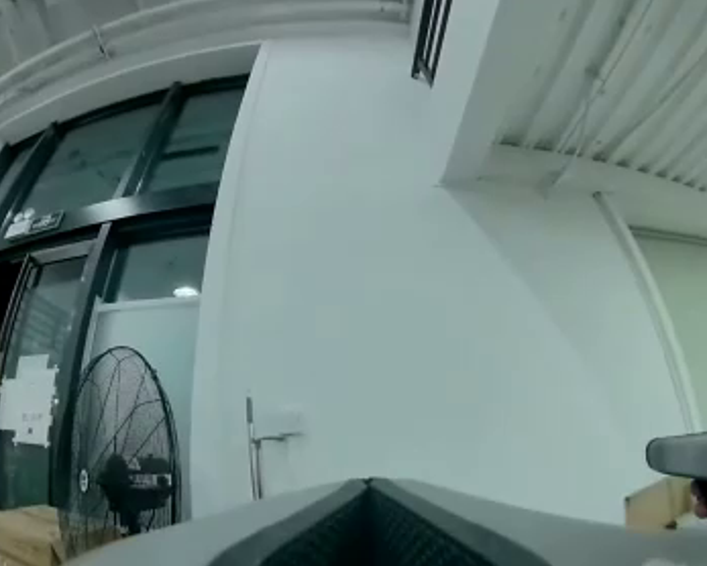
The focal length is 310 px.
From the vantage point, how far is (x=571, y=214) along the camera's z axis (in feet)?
5.342

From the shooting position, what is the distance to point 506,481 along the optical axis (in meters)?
0.908

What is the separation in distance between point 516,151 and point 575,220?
1.761 ft

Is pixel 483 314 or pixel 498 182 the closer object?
pixel 483 314

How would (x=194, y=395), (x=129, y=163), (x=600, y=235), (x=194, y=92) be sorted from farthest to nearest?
(x=194, y=92) → (x=129, y=163) → (x=600, y=235) → (x=194, y=395)

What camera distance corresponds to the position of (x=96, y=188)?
7.088 ft

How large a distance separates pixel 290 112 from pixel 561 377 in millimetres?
2140

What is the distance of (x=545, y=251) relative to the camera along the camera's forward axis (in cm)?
145.3

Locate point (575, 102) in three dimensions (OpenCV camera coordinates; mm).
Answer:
(1237, -1070, 1440)

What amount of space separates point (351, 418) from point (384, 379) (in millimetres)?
188

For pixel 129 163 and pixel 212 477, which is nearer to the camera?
pixel 212 477

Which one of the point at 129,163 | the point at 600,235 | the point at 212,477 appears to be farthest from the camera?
the point at 129,163

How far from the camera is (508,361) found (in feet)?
3.759

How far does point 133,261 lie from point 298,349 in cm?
148.5

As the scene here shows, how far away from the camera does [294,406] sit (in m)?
1.031

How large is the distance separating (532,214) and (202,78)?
3.328 m

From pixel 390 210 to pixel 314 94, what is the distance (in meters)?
1.208

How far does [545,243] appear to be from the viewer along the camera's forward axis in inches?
58.40

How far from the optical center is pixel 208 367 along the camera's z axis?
3.540ft

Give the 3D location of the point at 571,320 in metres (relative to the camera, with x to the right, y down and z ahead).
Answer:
(1.025, 0.149, 1.263)

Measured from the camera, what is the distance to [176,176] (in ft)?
7.264

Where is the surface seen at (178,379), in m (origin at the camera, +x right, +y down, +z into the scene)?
(-0.878, 0.460, 1.358)

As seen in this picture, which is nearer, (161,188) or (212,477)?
(212,477)
